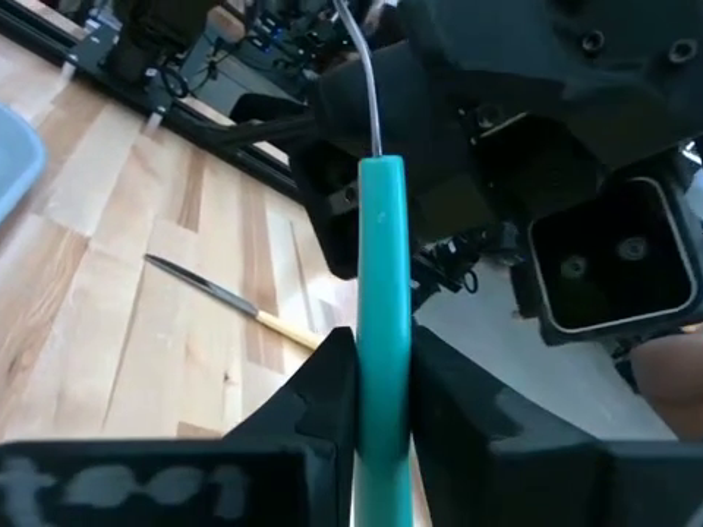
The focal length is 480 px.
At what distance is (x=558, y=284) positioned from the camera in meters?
0.17

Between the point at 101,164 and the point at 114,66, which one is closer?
the point at 101,164

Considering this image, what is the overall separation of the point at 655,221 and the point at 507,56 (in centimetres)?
9.4

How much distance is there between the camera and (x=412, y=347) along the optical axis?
0.09m

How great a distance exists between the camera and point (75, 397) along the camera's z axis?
26.2cm

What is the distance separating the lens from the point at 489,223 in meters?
0.15

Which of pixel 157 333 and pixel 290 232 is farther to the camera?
pixel 290 232

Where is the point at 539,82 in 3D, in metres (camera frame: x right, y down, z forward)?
(0.038, -0.037, 0.098)

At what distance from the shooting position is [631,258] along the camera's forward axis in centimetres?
15.5

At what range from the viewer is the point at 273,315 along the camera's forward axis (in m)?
0.45

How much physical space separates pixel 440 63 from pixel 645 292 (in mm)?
114

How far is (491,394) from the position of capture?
0.235 feet

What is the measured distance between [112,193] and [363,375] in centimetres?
41.3

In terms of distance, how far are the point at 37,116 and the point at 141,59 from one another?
17.0cm

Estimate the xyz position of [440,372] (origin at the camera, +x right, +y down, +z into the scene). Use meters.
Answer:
(0.015, 0.019, 0.080)

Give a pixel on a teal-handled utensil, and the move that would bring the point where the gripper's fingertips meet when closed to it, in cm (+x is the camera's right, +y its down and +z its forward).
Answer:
(381, 306), offset (-0.2, -1.2, -1.5)

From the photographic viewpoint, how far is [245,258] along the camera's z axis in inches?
19.56

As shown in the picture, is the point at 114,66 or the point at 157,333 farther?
the point at 114,66
